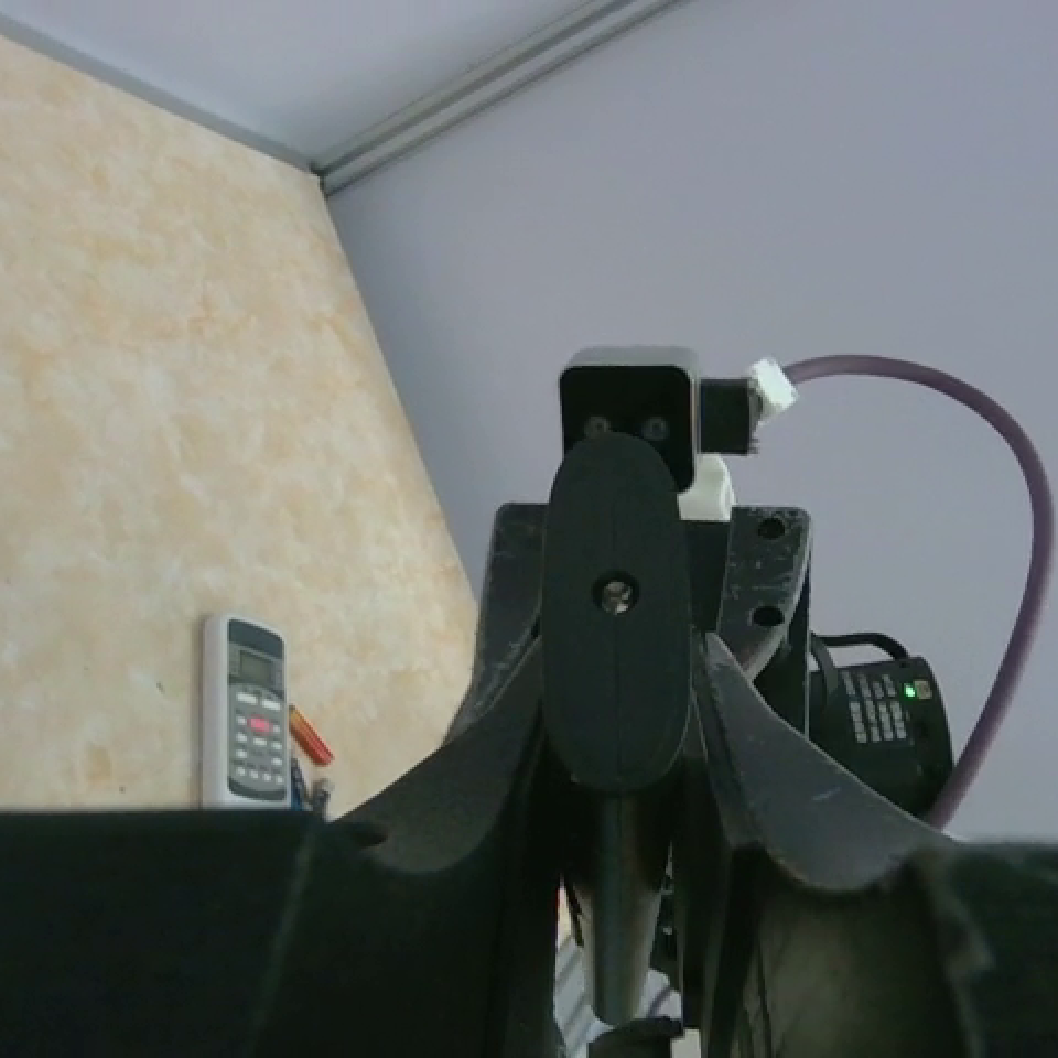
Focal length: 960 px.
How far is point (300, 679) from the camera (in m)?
0.60
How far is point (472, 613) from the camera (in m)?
0.85
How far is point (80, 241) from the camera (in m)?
0.56
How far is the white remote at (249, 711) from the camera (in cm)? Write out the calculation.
Physical span ≈ 4.8 cm
Opposite edges: (201, 711), (285, 711)
Apparent span = 285 − 201 = 84 px
Depth = focal length × physical span / apparent span = 960 × 4.8 / 84 = 54.9 cm
